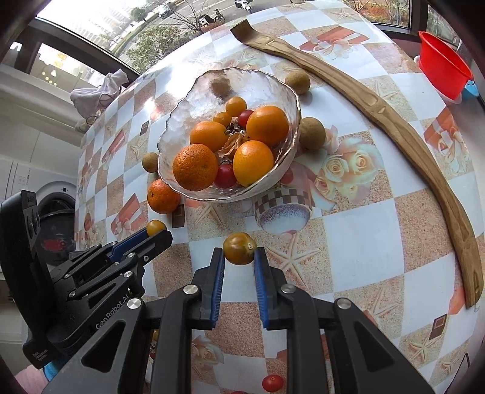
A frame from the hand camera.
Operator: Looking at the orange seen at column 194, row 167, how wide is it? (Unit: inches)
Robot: 1.4
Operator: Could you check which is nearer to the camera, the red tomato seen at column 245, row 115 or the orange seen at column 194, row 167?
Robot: orange
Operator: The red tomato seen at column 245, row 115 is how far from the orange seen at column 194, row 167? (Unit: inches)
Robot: 2.8
